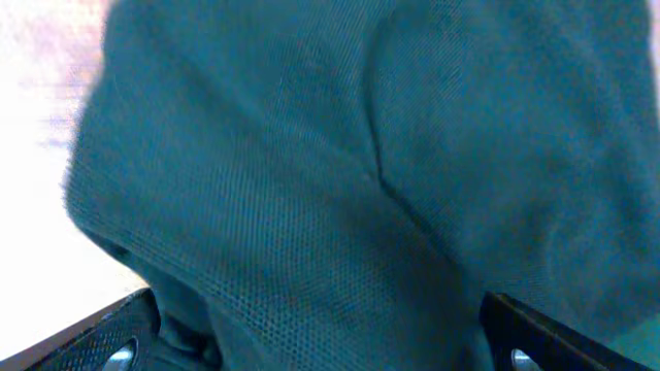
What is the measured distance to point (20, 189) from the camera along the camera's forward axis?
0.130m

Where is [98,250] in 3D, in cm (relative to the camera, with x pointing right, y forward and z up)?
(-9.2, 13.4, -2.7)

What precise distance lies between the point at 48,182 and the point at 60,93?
0.040m

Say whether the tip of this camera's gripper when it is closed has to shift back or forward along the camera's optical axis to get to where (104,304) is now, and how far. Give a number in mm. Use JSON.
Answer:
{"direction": "forward", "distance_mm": 35}

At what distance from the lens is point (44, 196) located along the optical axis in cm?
13.2

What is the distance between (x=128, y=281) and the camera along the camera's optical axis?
13.4cm

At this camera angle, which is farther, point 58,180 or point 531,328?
point 58,180

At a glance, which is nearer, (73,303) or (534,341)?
(534,341)

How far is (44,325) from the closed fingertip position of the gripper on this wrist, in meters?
0.110

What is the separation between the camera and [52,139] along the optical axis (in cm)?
13.7

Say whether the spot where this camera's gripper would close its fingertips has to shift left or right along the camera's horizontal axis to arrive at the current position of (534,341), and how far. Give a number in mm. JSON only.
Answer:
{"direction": "right", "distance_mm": 46}

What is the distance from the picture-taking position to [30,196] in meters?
0.131

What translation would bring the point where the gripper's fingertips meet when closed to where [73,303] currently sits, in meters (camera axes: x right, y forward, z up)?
(-0.097, 0.032, -0.011)

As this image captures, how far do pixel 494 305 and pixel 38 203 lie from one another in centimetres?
16.6

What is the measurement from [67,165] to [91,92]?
34 mm

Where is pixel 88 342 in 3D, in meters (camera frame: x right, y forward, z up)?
(-0.048, 0.066, -0.032)

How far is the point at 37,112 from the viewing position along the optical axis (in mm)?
138

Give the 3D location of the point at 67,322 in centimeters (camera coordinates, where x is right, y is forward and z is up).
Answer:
(-9.8, 12.5, -5.2)

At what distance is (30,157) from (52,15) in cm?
6.6

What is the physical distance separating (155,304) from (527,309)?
0.097 m

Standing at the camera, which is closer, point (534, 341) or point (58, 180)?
point (534, 341)

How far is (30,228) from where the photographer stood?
128mm

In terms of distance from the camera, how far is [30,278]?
0.125 m

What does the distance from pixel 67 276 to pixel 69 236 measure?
16 millimetres

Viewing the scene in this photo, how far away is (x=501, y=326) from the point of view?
0.085 meters
